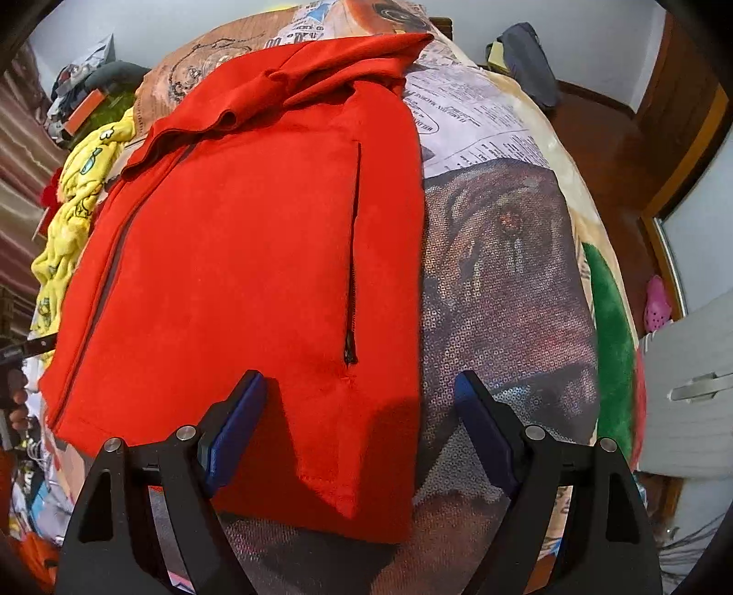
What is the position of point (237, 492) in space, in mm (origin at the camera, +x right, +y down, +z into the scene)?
(-51, 81, 92)

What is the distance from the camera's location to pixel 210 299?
0.427 feet

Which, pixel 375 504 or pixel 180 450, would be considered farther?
pixel 375 504

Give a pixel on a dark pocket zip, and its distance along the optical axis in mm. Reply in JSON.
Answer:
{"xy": [353, 256], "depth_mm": 128}

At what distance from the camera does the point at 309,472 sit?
0.096 metres

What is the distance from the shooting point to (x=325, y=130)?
169 mm

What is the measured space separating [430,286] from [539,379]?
68 mm

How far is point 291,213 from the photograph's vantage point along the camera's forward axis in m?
0.143

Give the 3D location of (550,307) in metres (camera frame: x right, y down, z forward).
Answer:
(0.094, 0.002, 0.114)

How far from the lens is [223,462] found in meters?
0.065

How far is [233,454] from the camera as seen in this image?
7.3 cm

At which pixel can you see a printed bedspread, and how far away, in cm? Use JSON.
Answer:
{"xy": [504, 275], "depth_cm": 12.3}

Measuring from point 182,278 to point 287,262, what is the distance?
2.62 inches

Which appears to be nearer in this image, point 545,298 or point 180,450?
point 180,450

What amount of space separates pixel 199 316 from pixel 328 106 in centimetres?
18.4

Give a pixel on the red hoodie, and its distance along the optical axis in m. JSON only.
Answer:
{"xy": [257, 238], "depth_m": 0.140}

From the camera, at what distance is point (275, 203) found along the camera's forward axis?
148 millimetres

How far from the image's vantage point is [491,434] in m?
0.072

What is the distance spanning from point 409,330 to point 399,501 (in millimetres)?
70
